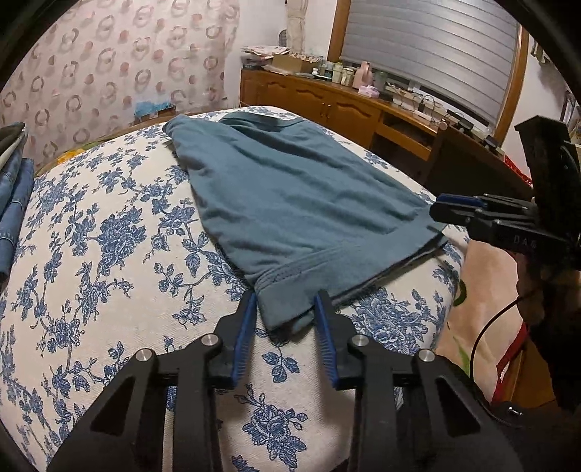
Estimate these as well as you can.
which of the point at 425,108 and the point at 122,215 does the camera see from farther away The point at 425,108.
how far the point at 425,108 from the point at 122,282 Around 166.7 cm.
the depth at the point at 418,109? Around 109.0 cm.
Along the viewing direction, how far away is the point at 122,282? Around 12.0 cm.
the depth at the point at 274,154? Around 23.3 cm.
